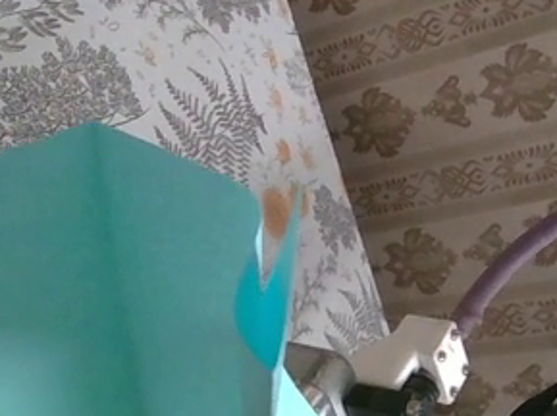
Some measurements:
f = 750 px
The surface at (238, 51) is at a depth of 55.6 centimetres.
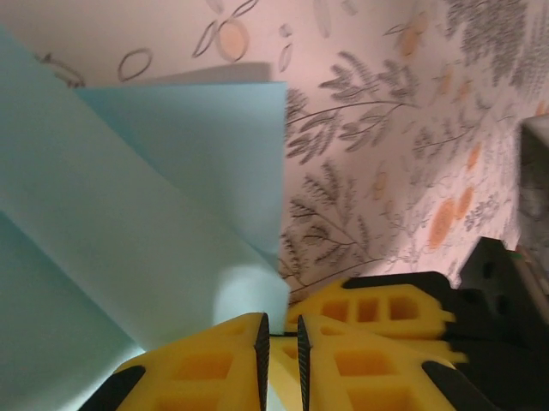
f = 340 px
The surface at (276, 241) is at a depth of 11.8 centimetres.
